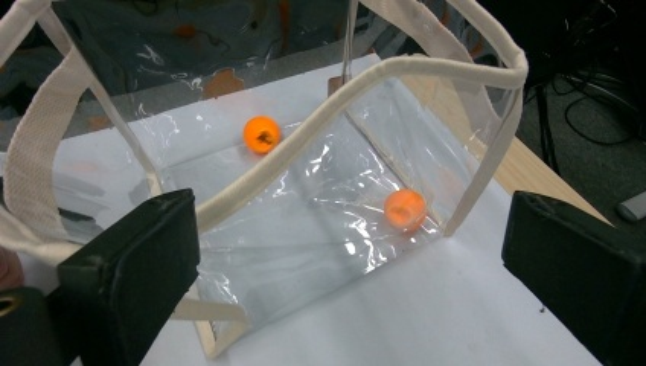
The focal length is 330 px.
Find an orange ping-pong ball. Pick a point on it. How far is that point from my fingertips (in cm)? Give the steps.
Where the fingertips would meet: pixel (348, 202), depth ~ 11.2 cm
Orange ping-pong ball: pixel (404, 205), depth ~ 30.3 cm
Ahead = object depth - fingertip depth = 30.3 - 11.2 = 19.1 cm
Right of the fingertips ~ 6.6 cm
Down from the fingertips ~ 1.4 cm
Distance = sqrt(ahead**2 + right**2 + down**2) = sqrt(19.1**2 + 6.6**2 + 1.4**2) = 20.3 cm
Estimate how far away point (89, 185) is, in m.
0.344
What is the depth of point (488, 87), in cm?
18.5
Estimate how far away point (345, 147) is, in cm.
38.9
